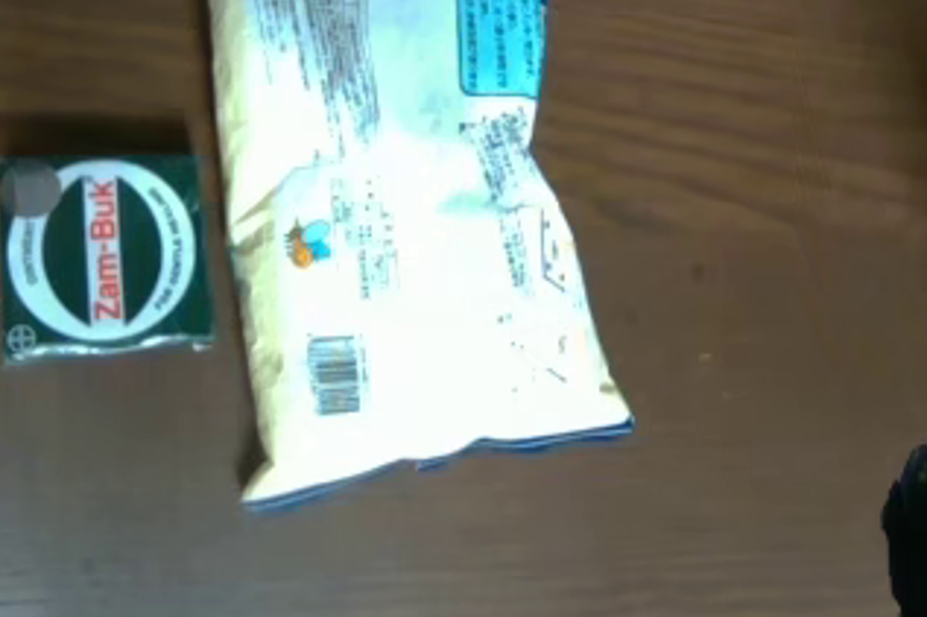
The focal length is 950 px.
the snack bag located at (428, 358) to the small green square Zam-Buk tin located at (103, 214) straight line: 11 cm
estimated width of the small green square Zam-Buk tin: 6 cm
